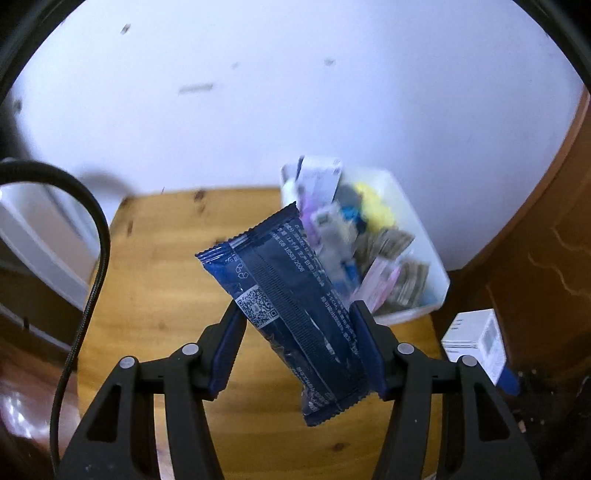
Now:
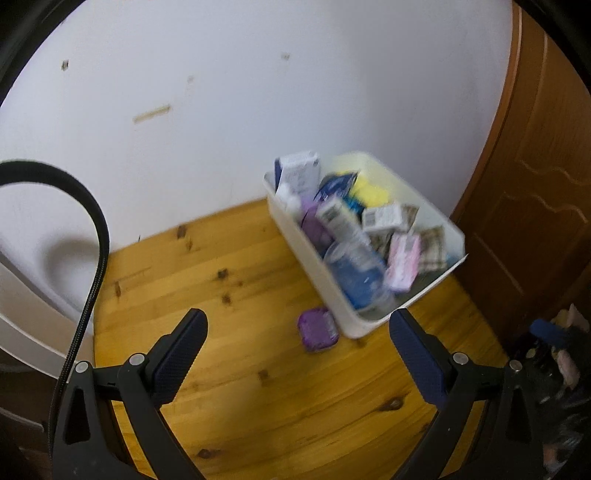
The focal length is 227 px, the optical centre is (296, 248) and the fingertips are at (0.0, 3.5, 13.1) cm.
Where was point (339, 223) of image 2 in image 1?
[328, 229]
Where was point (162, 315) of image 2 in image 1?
[159, 262]
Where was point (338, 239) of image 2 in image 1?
[323, 243]
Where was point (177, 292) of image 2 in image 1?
[178, 246]
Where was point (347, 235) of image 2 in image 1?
[332, 242]
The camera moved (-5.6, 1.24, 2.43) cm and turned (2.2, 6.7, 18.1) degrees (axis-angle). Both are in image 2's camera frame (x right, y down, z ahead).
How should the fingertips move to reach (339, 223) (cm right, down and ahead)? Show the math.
Same point in image 1: (328, 229)
Lens distortion: small
With the camera's turn undone = (328, 229) rotated by (-2.2, -6.7, -18.1) degrees = (296, 233)
Shift in x = 296 - 339 = -43 px
Pixels from centre = 296 - 296 = 0 px
Depth = (focal length * move right - pixels from centre * move ahead) / shift = (227 * (-5.6) - 0 * 2.43) / (-43) = (-1271.2 - 0) / (-43) = -1271.2 / (-43) = 29.6 cm
Right of the camera = (x - centre x) * depth / focal length = (339 - 296) * 29.6 / 227 = 5.6 cm
Down from the camera = (y - centre y) * depth / focal length = (223 - 248) * 29.6 / 227 = -3.3 cm
From the fingertips = (right, down, depth) - fingertips = (5.6, -3.3, 29.6) - (0.0, 3.5, 13.1) = (5.6, -6.8, 16.5) cm
Would the fingertips close on that exact spot? no
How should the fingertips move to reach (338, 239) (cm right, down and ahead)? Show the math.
Same point in image 1: (323, 243)
Lens distortion: small
With the camera's turn undone = (323, 243) rotated by (-2.2, -6.7, -18.1) degrees = (295, 248)
Shift in x = 295 - 338 = -43 px
Pixels from centre = 295 - 296 = -1 px
Depth = (focal length * move right - pixels from centre * move ahead) / shift = (227 * (-5.6) - (-1) * 2.43) / (-43) = (-1271.2 - (-2.43)) / (-43) = -1268.77 / (-43) = 29.5 cm
Right of the camera ≈ 5.6 cm
Down from the camera ≈ -1.1 cm
From the fingertips = (right, down, depth) - fingertips = (5.6, -1.1, 29.5) - (0.0, 3.5, 13.1) = (5.6, -4.6, 16.4) cm
Would the fingertips close on that exact spot? no
